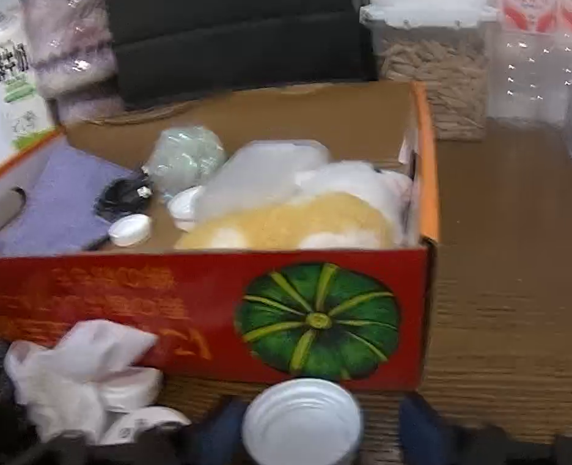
How far is the spot at [363, 342] from where the picture was taken, in millimetres? Just the number.
155
The spot at [363, 342] and the spot at [3, 412]: distance, in millimetres? Just the number.
162
Range to the spot at [2, 399], in millimetres? Just the number.
173
What is the depth value of the spot at [447, 373], in millimetres? Just the number.
174
Next, the distance between the spot at [380, 407] and the spot at [447, 373]. Report lengths in millimetres. Just the number.
33
Estimate the real-world distance between the spot at [239, 145] and the spot at [2, 399]. Report lengths in millimetres. Just the number.
263
How far from the camera would you say the spot at [239, 145] is, in millimetres? Just the number.
370
How far is the spot at [3, 412] from me, looking through this camera, in millimetres? Just the number.
165
